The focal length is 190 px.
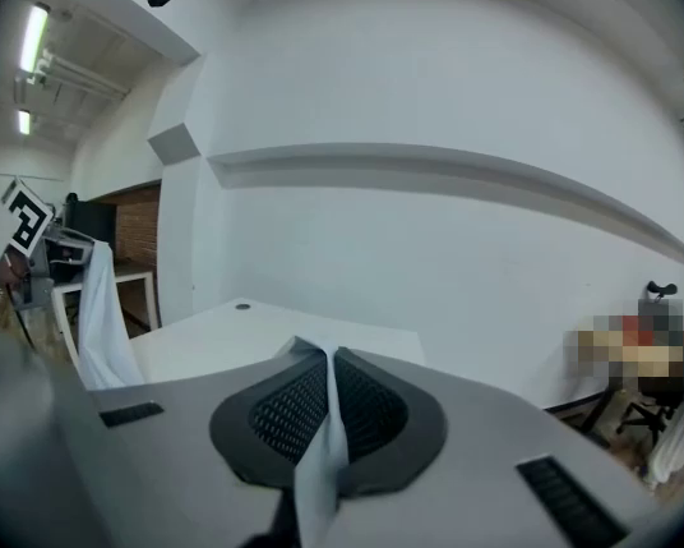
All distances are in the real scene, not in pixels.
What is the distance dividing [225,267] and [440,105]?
4.351 ft

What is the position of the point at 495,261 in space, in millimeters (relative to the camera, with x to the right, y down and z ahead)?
(664, -45, 709)

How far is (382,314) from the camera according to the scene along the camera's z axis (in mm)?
841

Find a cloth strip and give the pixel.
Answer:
(317, 471)

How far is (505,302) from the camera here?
2.409 feet

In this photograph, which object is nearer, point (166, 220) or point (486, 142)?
point (486, 142)

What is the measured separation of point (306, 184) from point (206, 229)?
63.0 centimetres

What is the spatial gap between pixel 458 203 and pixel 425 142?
27.9 cm

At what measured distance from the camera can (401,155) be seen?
0.694m

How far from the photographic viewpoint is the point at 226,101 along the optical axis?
71.3 cm

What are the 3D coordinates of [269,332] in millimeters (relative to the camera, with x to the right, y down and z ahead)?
(-242, 201, 620)

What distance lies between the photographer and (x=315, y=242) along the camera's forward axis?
2.836ft

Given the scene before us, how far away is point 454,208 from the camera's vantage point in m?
0.697

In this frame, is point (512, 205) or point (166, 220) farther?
point (166, 220)

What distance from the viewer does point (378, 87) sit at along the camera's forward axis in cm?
59.2

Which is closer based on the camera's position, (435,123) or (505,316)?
(435,123)

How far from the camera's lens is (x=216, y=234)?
990 mm

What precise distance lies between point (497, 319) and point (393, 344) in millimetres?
552
